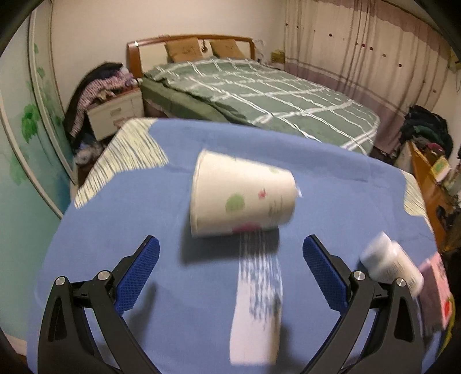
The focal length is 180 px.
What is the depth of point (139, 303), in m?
0.111
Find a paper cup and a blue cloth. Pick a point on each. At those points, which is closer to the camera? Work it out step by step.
Paper cup: at (237, 195), depth ≈ 13.5 cm
Blue cloth: at (180, 318), depth ≈ 10.8 cm
Depths: 10.8 < 13.5
Closer: blue cloth
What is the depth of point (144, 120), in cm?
26.6
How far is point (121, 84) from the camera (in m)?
1.232
